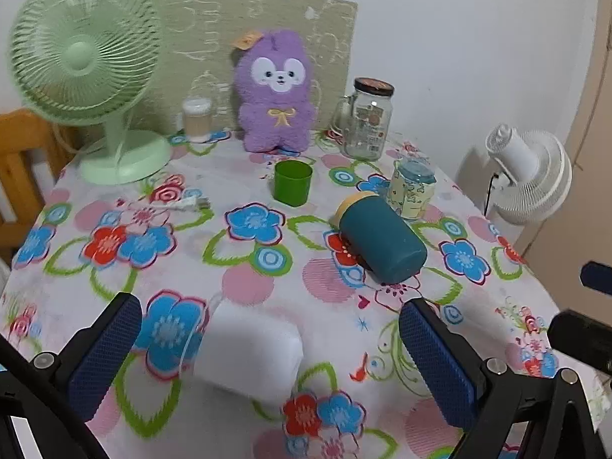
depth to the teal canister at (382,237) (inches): 12.3
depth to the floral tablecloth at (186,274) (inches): 12.5
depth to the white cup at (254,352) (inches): 7.7
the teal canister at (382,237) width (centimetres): 6.7
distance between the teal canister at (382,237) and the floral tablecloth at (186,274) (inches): 8.4
